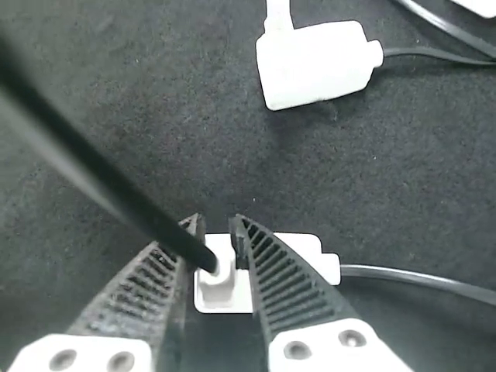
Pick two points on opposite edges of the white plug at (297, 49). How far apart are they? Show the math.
True size ≈ 5.0 cm
Edges: (257, 58), (365, 35)
Size in pixels = √((365 − 257)² + (58 − 35)²) = 110 px
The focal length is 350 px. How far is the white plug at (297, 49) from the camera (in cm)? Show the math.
Distance from the camera = focal length × true size ÷ size in pixels = 350 × 5.0 ÷ 110 = 15.9 cm
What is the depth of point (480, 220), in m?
0.150
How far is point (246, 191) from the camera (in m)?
0.162
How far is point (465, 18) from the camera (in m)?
0.178
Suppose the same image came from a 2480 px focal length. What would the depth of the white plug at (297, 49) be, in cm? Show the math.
Distance from the camera = focal length × true size ÷ size in pixels = 2480 × 5.0 ÷ 110 = 112.7 cm
